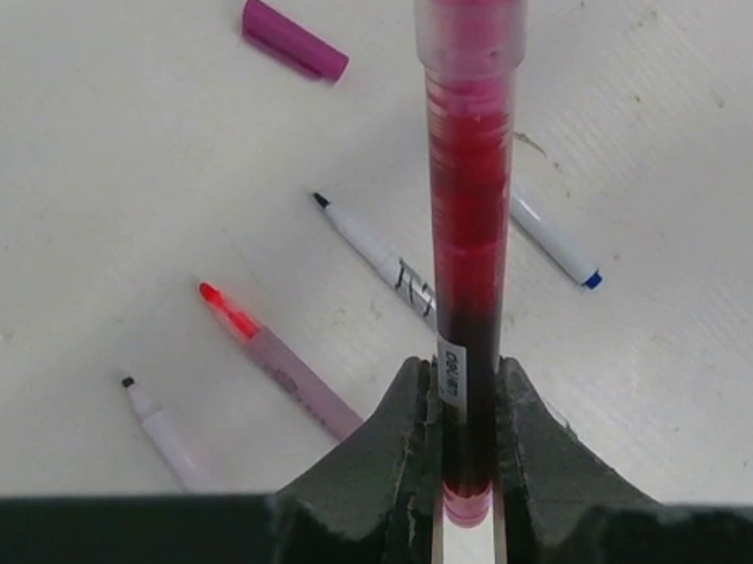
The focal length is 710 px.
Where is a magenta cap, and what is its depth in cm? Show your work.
Location: (296, 39)
Endpoints: (242, 13), (340, 77)
Span in pixels = sqrt((340 - 242)**2 + (77 - 13)**2) = 117 px
Real span ~ 4.1 cm
Depth = focal length * real span / span in pixels = 710 * 4.1 / 117 = 24.9 cm
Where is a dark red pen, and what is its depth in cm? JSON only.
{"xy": [471, 208], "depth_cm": 8.7}
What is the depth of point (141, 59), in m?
0.251
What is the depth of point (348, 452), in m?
0.091
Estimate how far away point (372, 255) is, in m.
0.262
